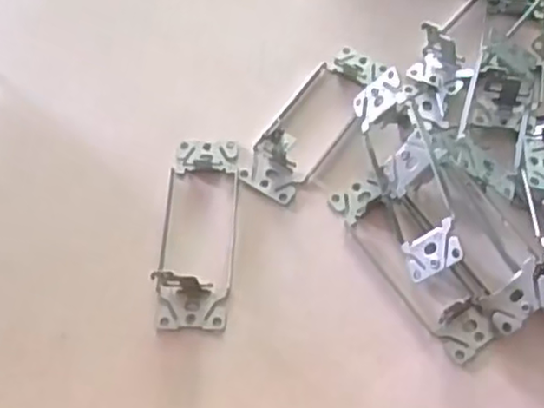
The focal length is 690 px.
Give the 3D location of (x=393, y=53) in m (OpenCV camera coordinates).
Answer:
(0.071, -0.088, 0.401)

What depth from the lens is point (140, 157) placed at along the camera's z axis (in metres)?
0.380

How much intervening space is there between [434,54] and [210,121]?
134 millimetres

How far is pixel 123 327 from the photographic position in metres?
0.338

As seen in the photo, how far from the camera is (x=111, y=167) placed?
37.9cm

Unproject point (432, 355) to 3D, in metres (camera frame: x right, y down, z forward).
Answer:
(0.074, 0.070, 0.319)

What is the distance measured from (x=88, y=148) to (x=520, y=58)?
0.244m

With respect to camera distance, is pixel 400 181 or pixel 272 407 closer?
pixel 272 407

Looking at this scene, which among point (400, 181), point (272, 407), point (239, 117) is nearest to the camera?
point (272, 407)

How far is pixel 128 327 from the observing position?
0.337m

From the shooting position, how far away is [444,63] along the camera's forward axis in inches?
15.30

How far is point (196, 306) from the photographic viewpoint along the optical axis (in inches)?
13.29

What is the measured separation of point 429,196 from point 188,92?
0.488 ft

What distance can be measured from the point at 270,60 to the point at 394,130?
91 mm

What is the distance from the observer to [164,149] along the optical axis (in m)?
0.380

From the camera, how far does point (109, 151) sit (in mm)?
385

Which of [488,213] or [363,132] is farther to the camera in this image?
[363,132]

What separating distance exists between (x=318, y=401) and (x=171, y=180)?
0.138m

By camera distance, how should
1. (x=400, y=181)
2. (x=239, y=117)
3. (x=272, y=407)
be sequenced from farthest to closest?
(x=239, y=117) → (x=400, y=181) → (x=272, y=407)

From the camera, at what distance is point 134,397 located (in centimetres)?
32.3

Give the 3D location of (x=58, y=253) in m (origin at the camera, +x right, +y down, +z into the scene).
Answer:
(-0.108, 0.025, 0.357)

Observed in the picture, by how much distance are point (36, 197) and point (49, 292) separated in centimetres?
5.5
